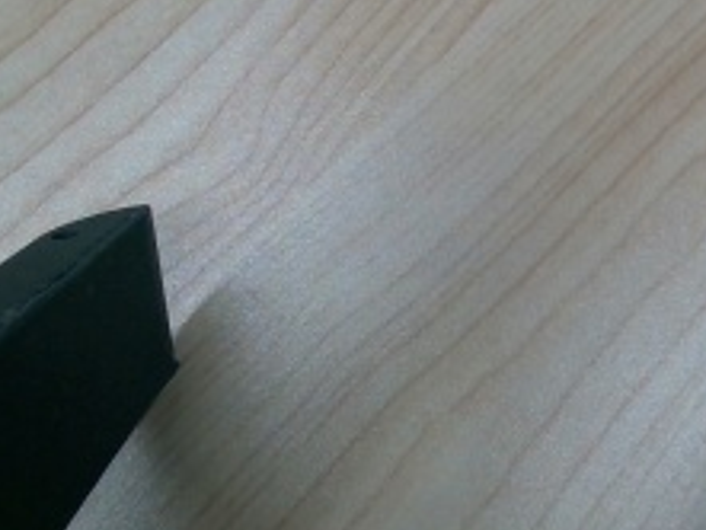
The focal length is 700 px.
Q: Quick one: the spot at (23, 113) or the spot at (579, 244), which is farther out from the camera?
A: spot at (23, 113)
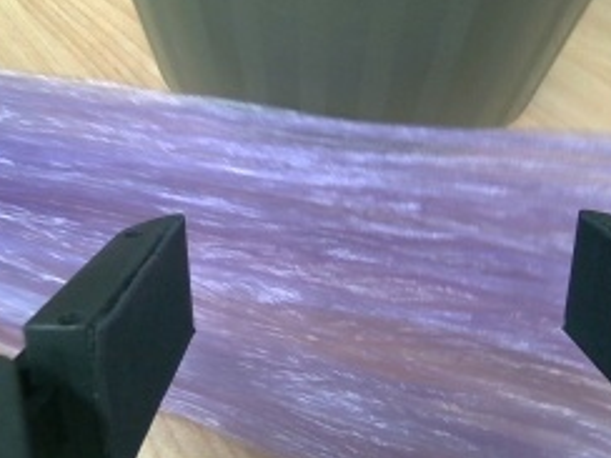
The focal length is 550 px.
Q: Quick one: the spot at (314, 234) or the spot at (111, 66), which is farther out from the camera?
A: spot at (111, 66)
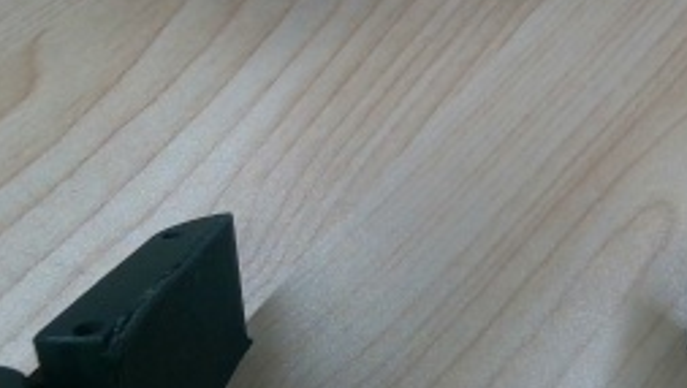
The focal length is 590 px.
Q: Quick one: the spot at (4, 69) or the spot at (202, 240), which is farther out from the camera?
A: spot at (4, 69)
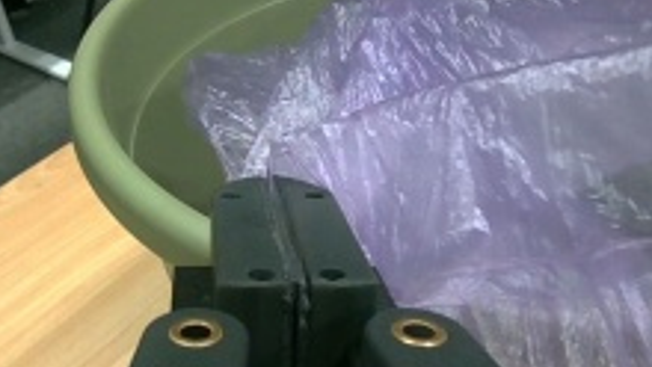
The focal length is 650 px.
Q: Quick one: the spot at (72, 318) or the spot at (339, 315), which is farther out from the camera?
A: spot at (72, 318)
